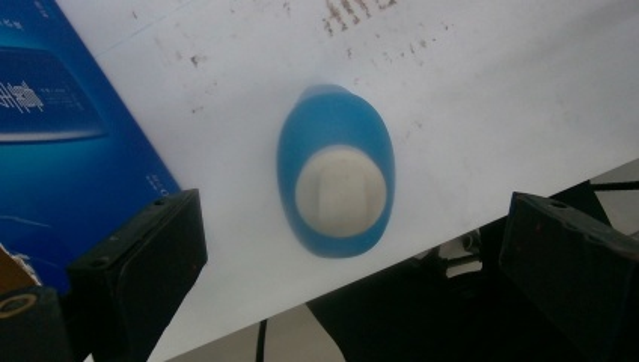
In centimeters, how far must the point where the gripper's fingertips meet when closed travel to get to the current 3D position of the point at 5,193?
16.5

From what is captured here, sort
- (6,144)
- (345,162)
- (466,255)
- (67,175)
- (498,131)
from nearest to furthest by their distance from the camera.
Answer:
(345,162)
(6,144)
(67,175)
(498,131)
(466,255)

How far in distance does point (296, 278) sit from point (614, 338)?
27.9 cm

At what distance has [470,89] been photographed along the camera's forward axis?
0.274 m

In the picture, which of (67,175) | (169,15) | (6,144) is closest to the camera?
(6,144)

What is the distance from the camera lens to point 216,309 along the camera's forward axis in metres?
0.330

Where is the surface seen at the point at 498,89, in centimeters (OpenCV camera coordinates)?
(15.0, -7.8, 27.4)

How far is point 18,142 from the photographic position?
0.572 ft

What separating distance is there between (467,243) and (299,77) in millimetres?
811

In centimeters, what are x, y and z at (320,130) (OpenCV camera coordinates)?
(0.0, -1.9, 12.3)

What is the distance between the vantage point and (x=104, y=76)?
267 millimetres

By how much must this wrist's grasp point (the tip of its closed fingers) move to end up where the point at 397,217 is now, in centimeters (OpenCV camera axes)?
(6.2, 2.6, 19.1)

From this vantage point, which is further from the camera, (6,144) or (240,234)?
(240,234)

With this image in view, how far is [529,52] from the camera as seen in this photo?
26.6cm

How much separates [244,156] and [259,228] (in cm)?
7.0

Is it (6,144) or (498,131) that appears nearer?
(6,144)

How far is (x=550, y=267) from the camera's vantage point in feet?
0.251

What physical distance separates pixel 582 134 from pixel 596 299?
0.290 m

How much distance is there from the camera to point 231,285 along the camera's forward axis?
0.324 metres

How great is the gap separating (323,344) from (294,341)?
3.80 inches

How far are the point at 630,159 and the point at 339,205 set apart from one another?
1.083 feet

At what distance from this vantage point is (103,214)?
8.00 inches

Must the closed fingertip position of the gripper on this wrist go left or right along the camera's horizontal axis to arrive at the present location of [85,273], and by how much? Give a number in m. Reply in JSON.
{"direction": "left", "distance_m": 0.052}

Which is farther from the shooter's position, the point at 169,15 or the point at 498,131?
the point at 498,131

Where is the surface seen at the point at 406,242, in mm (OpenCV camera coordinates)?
(82, 57, 310)

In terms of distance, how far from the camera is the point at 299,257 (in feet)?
1.034

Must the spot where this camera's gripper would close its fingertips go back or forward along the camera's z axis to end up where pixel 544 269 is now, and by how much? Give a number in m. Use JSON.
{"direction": "back", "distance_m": 0.035}
